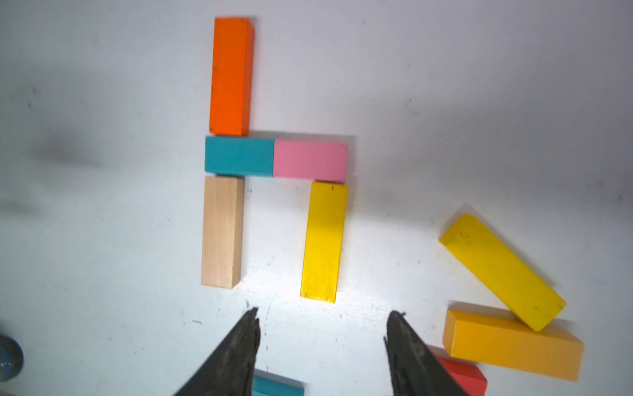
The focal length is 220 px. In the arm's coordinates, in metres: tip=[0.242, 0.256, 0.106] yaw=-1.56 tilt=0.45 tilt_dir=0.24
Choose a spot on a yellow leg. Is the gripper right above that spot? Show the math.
Yellow leg: pixel (323, 241)
Going straight down, the gripper lands at: (327, 262)
Offset right in the picture ≈ -0.004 m
Offset up in the picture ≈ 0.015 m
Picture right, in the arm's axes = (cos(yaw), sin(yaw)) = (cos(-1.56), sin(-1.56)) = (0.011, -1.000)
Picture up, in the arm's axes = (-sin(yaw), cos(yaw)) = (1.000, 0.011)
Move = offset right * picture right + offset up * picture up = -0.004 * (0.011, -1.000) + 0.015 * (1.000, 0.011) = (0.015, 0.004) m
Target = tip + move = (0.242, 0.256) + (0.015, 0.004) = (0.257, 0.260) m
Length of the move = sqrt(0.015^2 + 0.004^2) = 0.016 m
Lined up (within 0.02 m)? 0.016 < 0.02, so yes
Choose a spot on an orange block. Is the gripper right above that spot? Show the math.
Orange block: pixel (231, 75)
Going straight down, the gripper lands at: (327, 262)
Offset right in the picture ≈ -0.080 m
Offset up in the picture ≈ 0.139 m
Picture right, in the arm's axes = (cos(yaw), sin(yaw)) = (cos(-1.56), sin(-1.56)) = (0.011, -1.000)
Picture up, in the arm's axes = (-sin(yaw), cos(yaw)) = (1.000, 0.011)
Move = offset right * picture right + offset up * picture up = -0.080 * (0.011, -1.000) + 0.139 * (1.000, 0.011) = (0.138, 0.082) m
Target = tip + move = (0.242, 0.256) + (0.138, 0.082) = (0.380, 0.338) m
Length of the move = sqrt(0.138^2 + 0.082^2) = 0.161 m
Lined up (within 0.02 m)? 0.161 >= 0.02, so no
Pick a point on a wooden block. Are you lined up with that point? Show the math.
Wooden block: pixel (223, 231)
Going straight down, the gripper lands at: (327, 262)
Offset right in the picture ≈ -0.088 m
Offset up in the picture ≈ 0.020 m
Picture right, in the arm's axes = (cos(yaw), sin(yaw)) = (cos(-1.56), sin(-1.56)) = (0.011, -1.000)
Picture up, in the arm's axes = (-sin(yaw), cos(yaw)) = (1.000, 0.011)
Move = offset right * picture right + offset up * picture up = -0.088 * (0.011, -1.000) + 0.020 * (1.000, 0.011) = (0.019, 0.088) m
Target = tip + move = (0.242, 0.256) + (0.019, 0.088) = (0.261, 0.344) m
Length of the move = sqrt(0.019^2 + 0.088^2) = 0.090 m
Lined up (within 0.02 m)? 0.090 >= 0.02, so no
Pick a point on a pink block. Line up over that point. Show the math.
Pink block: pixel (310, 160)
Going straight down, the gripper lands at: (327, 262)
Offset right in the picture ≈ -0.014 m
Offset up in the picture ≈ 0.075 m
Picture right, in the arm's axes = (cos(yaw), sin(yaw)) = (cos(-1.56), sin(-1.56)) = (0.011, -1.000)
Picture up, in the arm's axes = (-sin(yaw), cos(yaw)) = (1.000, 0.011)
Move = offset right * picture right + offset up * picture up = -0.014 * (0.011, -1.000) + 0.075 * (1.000, 0.011) = (0.075, 0.015) m
Target = tip + move = (0.242, 0.256) + (0.075, 0.015) = (0.317, 0.271) m
Length of the move = sqrt(0.075^2 + 0.015^2) = 0.076 m
Lined up before the move (within 0.02 m)? 0.076 >= 0.02, so no
